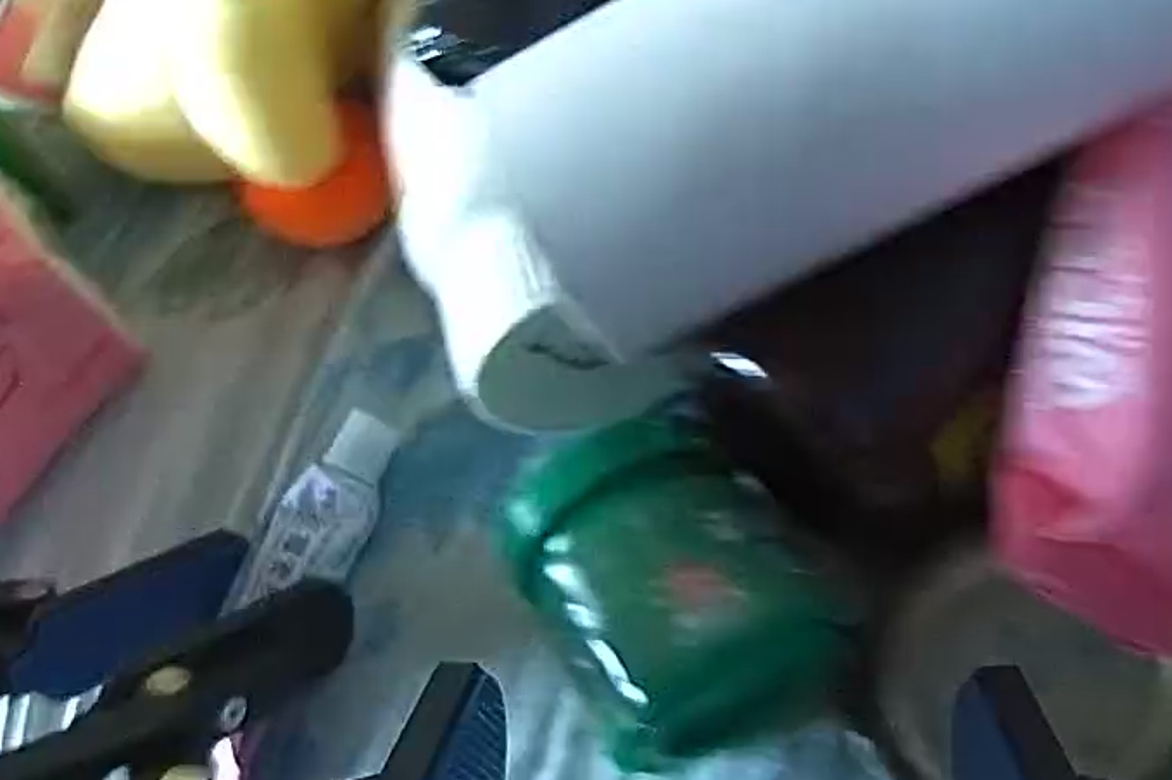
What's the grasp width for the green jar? 3.7 cm
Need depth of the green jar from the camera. 13.8 cm
